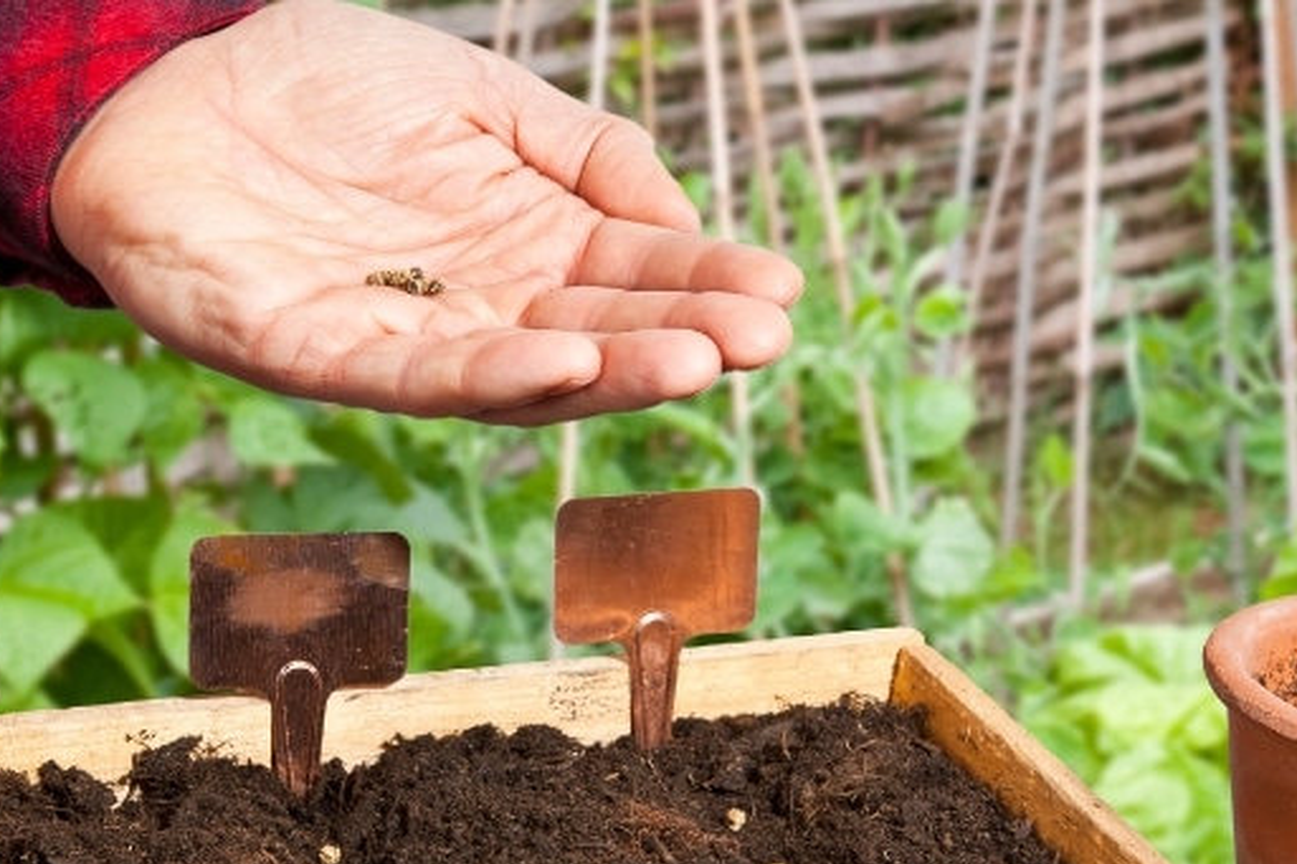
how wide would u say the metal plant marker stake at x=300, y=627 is Approximately 56 mm
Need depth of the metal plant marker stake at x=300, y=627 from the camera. Approximately 896 mm
